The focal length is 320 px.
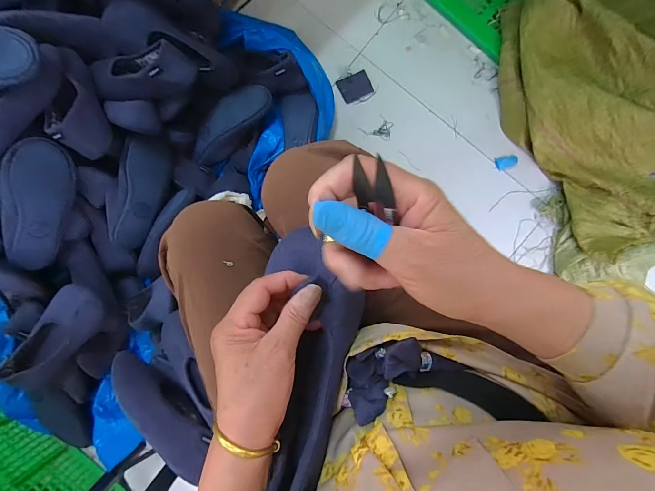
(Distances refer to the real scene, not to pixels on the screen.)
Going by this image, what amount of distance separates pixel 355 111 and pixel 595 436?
2.474ft

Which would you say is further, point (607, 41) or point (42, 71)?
point (607, 41)

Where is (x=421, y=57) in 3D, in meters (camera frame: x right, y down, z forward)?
(0.233, -0.467, 0.788)

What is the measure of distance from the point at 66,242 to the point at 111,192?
0.144m

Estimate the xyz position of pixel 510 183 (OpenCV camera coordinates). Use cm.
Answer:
(45.4, -15.3, 79.0)

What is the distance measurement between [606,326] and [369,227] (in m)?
0.152

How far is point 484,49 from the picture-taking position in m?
0.776

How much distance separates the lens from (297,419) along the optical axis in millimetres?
275

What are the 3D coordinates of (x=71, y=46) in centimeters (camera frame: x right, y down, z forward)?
(-51.2, -39.7, 63.4)

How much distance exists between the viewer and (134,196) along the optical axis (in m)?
0.661

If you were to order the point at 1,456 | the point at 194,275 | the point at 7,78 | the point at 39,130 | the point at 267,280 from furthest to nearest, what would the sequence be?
1. the point at 1,456
2. the point at 39,130
3. the point at 7,78
4. the point at 194,275
5. the point at 267,280

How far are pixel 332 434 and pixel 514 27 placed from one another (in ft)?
2.912

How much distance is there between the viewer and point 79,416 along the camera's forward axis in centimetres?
77.8

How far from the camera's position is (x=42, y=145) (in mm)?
601

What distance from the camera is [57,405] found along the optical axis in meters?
0.757

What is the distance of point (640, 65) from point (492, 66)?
0.900 ft

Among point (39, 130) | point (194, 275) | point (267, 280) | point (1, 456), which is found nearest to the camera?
point (267, 280)

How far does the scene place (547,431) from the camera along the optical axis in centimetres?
19.5

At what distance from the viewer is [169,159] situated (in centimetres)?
70.7

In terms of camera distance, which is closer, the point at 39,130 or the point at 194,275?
the point at 194,275

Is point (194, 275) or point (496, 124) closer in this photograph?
point (194, 275)

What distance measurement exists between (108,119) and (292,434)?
26.07 inches

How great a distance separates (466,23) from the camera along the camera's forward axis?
775 mm
